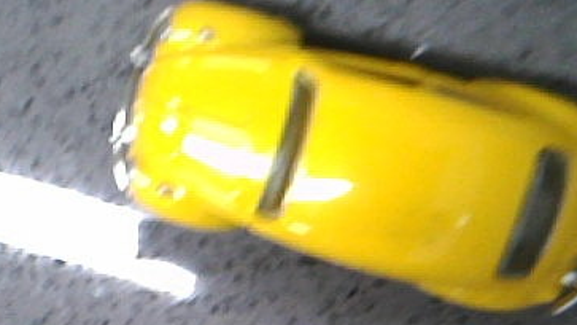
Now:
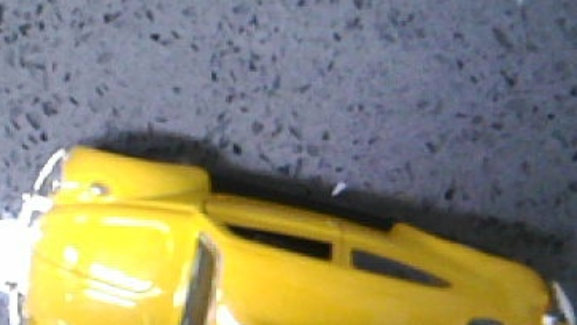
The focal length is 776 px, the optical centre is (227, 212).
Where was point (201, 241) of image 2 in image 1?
[297, 78]
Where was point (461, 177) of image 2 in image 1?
[536, 39]
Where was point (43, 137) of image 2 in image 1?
[150, 1]
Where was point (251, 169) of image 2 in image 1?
[339, 31]
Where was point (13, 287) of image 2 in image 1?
[118, 140]
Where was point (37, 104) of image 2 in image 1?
out of view
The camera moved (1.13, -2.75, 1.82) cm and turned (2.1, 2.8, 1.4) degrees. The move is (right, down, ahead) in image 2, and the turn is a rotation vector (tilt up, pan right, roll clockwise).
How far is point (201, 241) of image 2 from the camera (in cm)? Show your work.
In image 1: (297, 78)
Lens distortion: small
Without the rotation = (297, 78) rotated by (-2.1, -2.8, -1.4) degrees = (256, 106)
Parallax in y = 106 - 241 = -135 px
Pixels from centre = 106 - 212 = -106 px
Depth = (focal length * move down - pixels from centre * move ahead) / parallax = (776 * (-2.75) - (-106) * 1.82) / (-135) = (-2134 - (-192.92)) / (-135) = -1941.08 / (-135) = 14.4 cm
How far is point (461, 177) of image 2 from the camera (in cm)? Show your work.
In image 1: (536, 39)
Lens distortion: small
Without the rotation = (536, 39) rotated by (-2.1, -2.8, -1.4) degrees = (487, 65)
Parallax in y = 65 - 177 = -112 px
Pixels from centre = 65 - 212 = -147 px
Depth = (focal length * move down - pixels from centre * move ahead) / parallax = (776 * (-2.75) - (-147) * 1.82) / (-112) = (-2134 - (-267.54)) / (-112) = -1866.46 / (-112) = 16.7 cm
